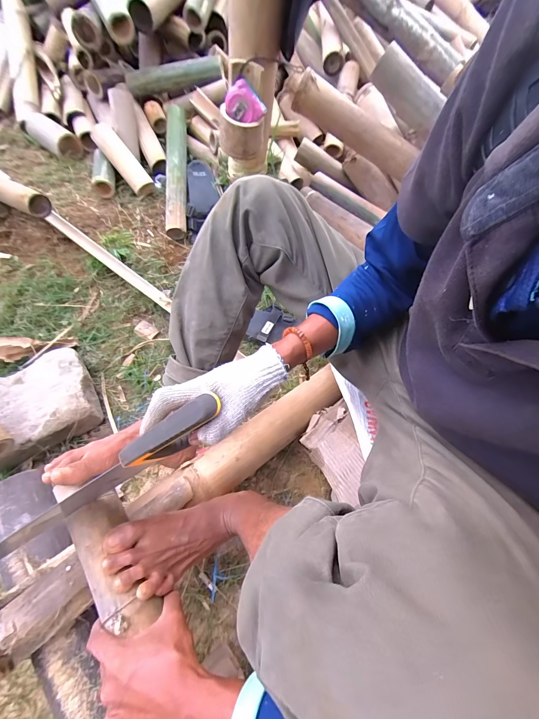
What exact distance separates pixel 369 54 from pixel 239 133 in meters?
0.841

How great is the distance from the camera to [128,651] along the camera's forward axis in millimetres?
338

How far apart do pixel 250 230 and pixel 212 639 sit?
26.69 inches

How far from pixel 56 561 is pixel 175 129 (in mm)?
1117

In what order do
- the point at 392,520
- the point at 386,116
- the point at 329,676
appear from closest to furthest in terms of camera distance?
the point at 329,676 < the point at 392,520 < the point at 386,116

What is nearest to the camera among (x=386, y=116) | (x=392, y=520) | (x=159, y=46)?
(x=392, y=520)

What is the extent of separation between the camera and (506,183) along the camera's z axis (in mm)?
139

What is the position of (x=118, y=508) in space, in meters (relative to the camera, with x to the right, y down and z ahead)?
(-0.215, 0.212, 0.429)

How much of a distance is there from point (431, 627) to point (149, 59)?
155.8 centimetres

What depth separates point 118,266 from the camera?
79.6 centimetres

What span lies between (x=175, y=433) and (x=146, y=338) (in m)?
0.552

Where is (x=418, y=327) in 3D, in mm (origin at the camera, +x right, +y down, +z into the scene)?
(142, -31, 281)

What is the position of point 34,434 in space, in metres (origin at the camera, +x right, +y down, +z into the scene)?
(-0.462, 0.148, 0.595)

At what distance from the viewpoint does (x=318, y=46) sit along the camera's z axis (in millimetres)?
958

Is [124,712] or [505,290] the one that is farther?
[124,712]

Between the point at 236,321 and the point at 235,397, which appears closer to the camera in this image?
the point at 235,397

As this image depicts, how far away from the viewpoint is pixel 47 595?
40.2 centimetres

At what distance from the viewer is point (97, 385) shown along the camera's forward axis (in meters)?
0.726

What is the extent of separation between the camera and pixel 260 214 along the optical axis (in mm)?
411

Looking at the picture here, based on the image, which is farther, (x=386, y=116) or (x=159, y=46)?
(x=159, y=46)

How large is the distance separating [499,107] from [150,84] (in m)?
1.142

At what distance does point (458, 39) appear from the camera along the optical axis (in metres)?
1.058

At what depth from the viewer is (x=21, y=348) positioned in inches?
26.90
